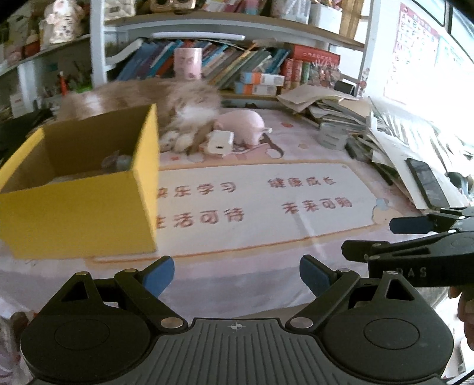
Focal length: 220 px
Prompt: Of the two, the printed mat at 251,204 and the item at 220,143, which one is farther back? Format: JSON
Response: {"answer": "item at 220,143"}

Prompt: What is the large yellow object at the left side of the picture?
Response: An open box

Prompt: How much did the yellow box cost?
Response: I can't tell the yellow box's price from the photo.

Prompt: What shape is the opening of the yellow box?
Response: Rectangular

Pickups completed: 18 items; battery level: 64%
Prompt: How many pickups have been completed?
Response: 18 items

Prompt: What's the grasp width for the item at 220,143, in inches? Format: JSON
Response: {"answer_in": 1.9}

